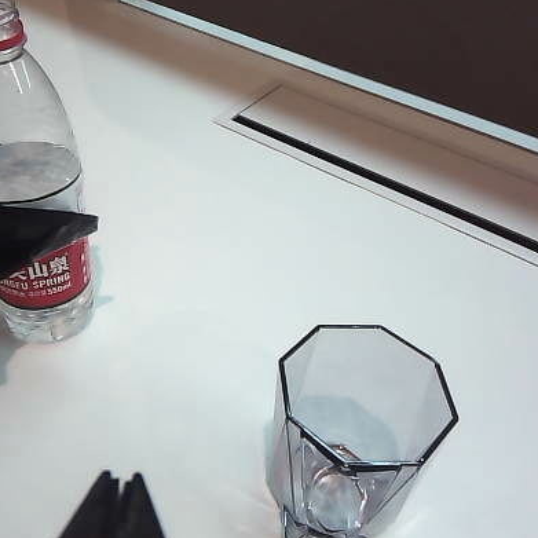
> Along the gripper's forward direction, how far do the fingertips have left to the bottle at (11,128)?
9.6 in
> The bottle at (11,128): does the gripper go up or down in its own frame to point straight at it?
Down
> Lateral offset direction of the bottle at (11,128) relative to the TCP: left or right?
Left
